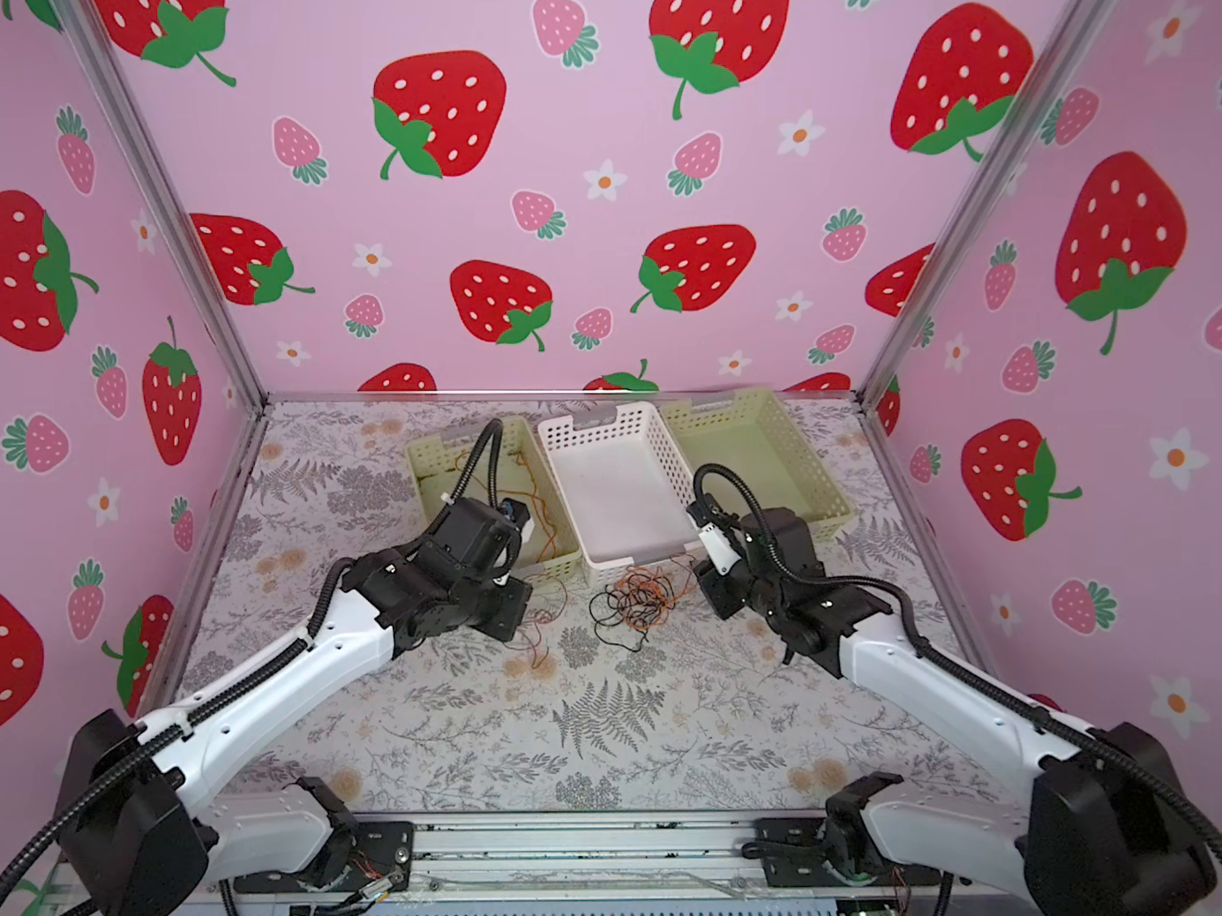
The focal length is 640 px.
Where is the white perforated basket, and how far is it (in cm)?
(627, 502), 114.0 cm
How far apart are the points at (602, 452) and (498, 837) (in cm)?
61.7
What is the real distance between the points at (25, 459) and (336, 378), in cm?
58.3
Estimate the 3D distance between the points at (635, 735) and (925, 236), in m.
0.893
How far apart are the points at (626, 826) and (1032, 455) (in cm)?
72.5
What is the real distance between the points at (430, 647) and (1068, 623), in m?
0.829
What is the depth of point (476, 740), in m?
0.842
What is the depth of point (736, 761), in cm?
82.5
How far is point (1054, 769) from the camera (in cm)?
43.3
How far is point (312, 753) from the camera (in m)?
0.833
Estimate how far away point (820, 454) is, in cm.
115.3
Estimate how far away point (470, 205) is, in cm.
97.7
